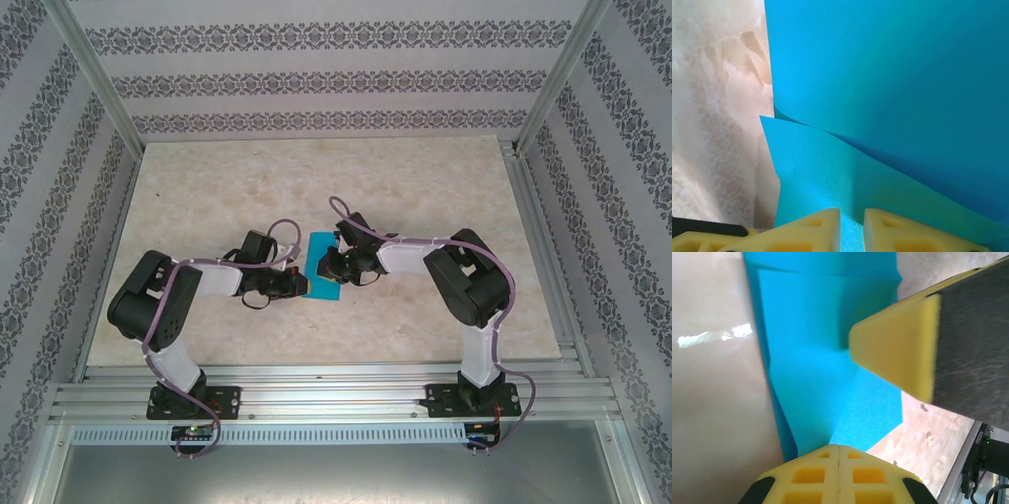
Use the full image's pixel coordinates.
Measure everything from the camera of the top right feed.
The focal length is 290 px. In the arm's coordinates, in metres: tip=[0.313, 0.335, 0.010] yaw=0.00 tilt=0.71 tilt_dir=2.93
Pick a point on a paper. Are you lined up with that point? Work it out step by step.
Paper: at (925, 46)
Spot straight below the gripper: (855, 221)
Gap right in the picture ≈ 0.021 m
Gap up in the picture ≈ 0.058 m
Picture right, in the arm's axes = (cos(yaw), sin(yaw)) = (cos(0.00), sin(0.00)) = (1.000, 0.000)
Picture up, in the arm's axes = (-sin(yaw), cos(yaw)) = (0.000, 1.000)
Move = gap right × picture right + gap up × picture up = 0.021 × (1.000, 0.000) + 0.058 × (0.000, 1.000) = (0.021, 0.058) m
New position = tip + move = (0.313, 0.335) + (0.021, 0.058) = (0.334, 0.393) m
Distance to move = √(0.021² + 0.058²) = 0.062 m
Lined up (within 0.02 m)? 0.062 ≥ 0.02, so no
